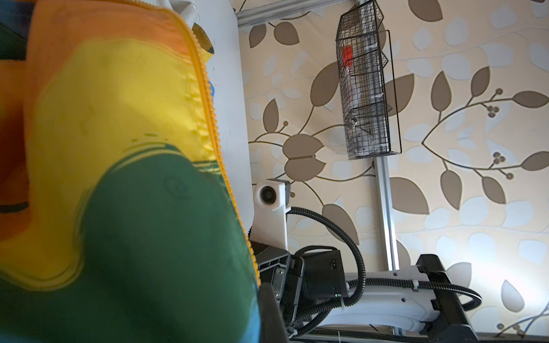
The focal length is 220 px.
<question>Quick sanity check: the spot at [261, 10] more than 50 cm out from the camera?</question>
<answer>Yep</answer>
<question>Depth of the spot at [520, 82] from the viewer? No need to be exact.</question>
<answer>68 cm</answer>
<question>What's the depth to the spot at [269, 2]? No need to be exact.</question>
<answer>74 cm</answer>
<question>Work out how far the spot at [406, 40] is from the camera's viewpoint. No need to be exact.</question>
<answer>72 cm</answer>
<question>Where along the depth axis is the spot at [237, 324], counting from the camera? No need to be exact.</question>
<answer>7 cm</answer>
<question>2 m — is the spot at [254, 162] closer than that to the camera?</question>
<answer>Yep</answer>
